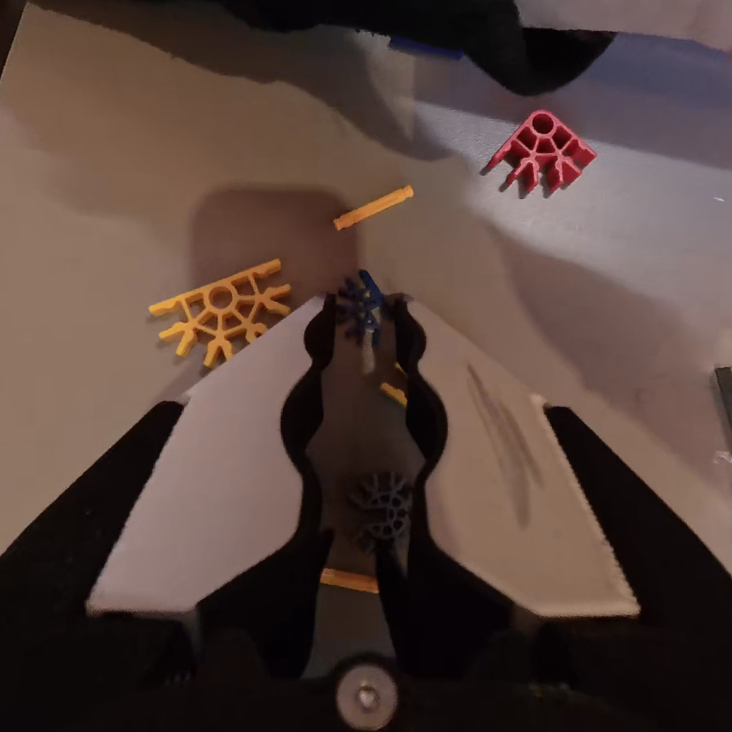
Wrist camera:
Q1. Estimate, in the real 3D scene, the distance from the surface at (348,478) to the surface at (231,301).
A. 5.9 cm
B. 3.6 cm
A1. A. 5.9 cm

Q2. Estimate, in the real 3D scene, the distance from the surface at (14,618) to the surface at (79,400).
A. 4.8 cm
B. 9.4 cm
C. 2.4 cm
A2. B. 9.4 cm

Q3. Estimate, in the real 3D scene, the distance from the surface at (184,170) to the surface at (25,485).
A. 35.1 cm
B. 66.5 cm
C. 18.5 cm
D. 9.8 cm
A3. D. 9.8 cm

Q4. The surface at (14,618) vs the surface at (231,301): is the first one nearer the camera?
A. Yes
B. No
A4. A. Yes

Q5. In this image, is the surface at (184,170) over 35 cm away from the camera?
A. No
B. Yes
A5. A. No

Q6. What's the camera depth reading for the surface at (460,153)?
A. 30.0 cm
B. 16.3 cm
C. 8.9 cm
D. 55.1 cm
A6. B. 16.3 cm

Q7. How far does the surface at (25,485) lie from the point of view of this shot?
A. 6.6 cm
B. 14.2 cm
A7. B. 14.2 cm

